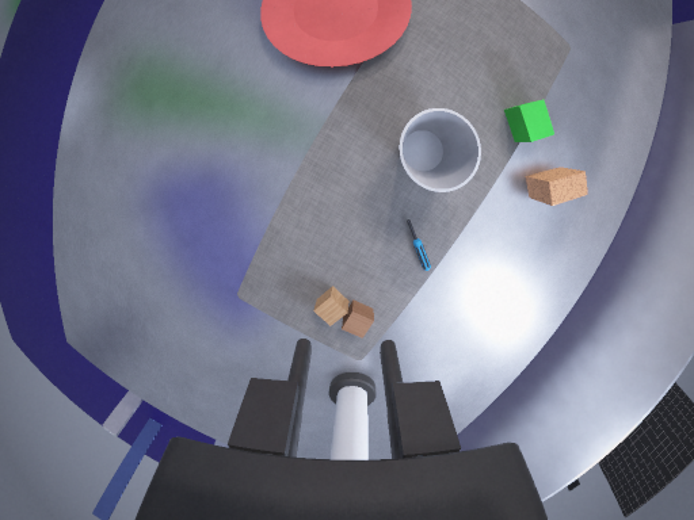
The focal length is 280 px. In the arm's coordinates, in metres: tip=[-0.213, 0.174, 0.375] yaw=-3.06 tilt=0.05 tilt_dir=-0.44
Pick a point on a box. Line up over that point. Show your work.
Box: pixel (557, 186)
Going straight down, the gripper lands at: (357, 210)
Error right in the picture ≈ 0.267 m
Error up in the picture ≈ 0.064 m
Picture right, in the arm's axes = (cos(yaw), sin(yaw)) = (cos(-3.06), sin(-3.06)) = (-0.997, -0.082)
Picture up, in the arm's axes = (-sin(yaw), cos(yaw)) = (0.082, -0.997)
Move = error right × picture right + error up × picture up = 0.267 × (-0.997, -0.082) + 0.064 × (0.082, -0.997) = (-0.261, -0.086) m
Goal = tip + move = (-0.213, 0.174) + (-0.261, -0.086) = (-0.474, 0.088) m
Length of the move = √((-0.261)² + (-0.086)²) = 0.275 m
Lined up before the move (within 0.02 m)? 0.275 ≥ 0.02, so no
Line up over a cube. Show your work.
Cube: pixel (331, 306)
Going straight down, the gripper lands at: (357, 210)
Error right in the picture ≈ -0.034 m
Error up in the picture ≈ -0.133 m
Picture right, in the arm's axes = (cos(yaw), sin(yaw)) = (cos(-3.06), sin(-3.06)) = (-0.997, -0.082)
Picture up, in the arm's axes = (-sin(yaw), cos(yaw)) = (0.082, -0.997)
Move = error right × picture right + error up × picture up = -0.034 × (-0.997, -0.082) + (-0.133) × (0.082, -0.997) = (0.023, 0.135) m
Goal = tip + move = (-0.213, 0.174) + (0.023, 0.135) = (-0.190, 0.309) m
Length of the move = √(0.023² + 0.135²) = 0.137 m
Lined up before the move (within 0.02 m)? 0.137 ≥ 0.02, so no
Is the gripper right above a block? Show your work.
Block: pixel (529, 122)
Going straight down, the gripper lands at: (357, 210)
Error right in the picture ≈ 0.221 m
Error up in the picture ≈ 0.143 m
Picture right, in the arm's axes = (cos(yaw), sin(yaw)) = (cos(-3.06), sin(-3.06)) = (-0.997, -0.082)
Picture up, in the arm's axes = (-sin(yaw), cos(yaw)) = (0.082, -0.997)
Move = error right × picture right + error up × picture up = 0.221 × (-0.997, -0.082) + 0.143 × (0.082, -0.997) = (-0.209, -0.161) m
Goal = tip + move = (-0.213, 0.174) + (-0.209, -0.161) = (-0.422, 0.013) m
Length of the move = √((-0.209)² + (-0.161)²) = 0.264 m
Lined up (within 0.02 m)? 0.264 ≥ 0.02, so no
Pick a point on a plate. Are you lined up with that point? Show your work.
Plate: pixel (334, 29)
Going straight down, the gripper lands at: (357, 210)
Error right in the picture ≈ -0.035 m
Error up in the picture ≈ 0.261 m
Picture right, in the arm's axes = (cos(yaw), sin(yaw)) = (cos(-3.06), sin(-3.06)) = (-0.997, -0.082)
Picture up, in the arm's axes = (-sin(yaw), cos(yaw)) = (0.082, -0.997)
Move = error right × picture right + error up × picture up = -0.035 × (-0.997, -0.082) + 0.261 × (0.082, -0.997) = (0.056, -0.257) m
Goal = tip + move = (-0.213, 0.174) + (0.056, -0.257) = (-0.157, -0.083) m
Length of the move = √(0.056² + (-0.257)²) = 0.263 m
Lined up (within 0.02 m)? 0.263 ≥ 0.02, so no
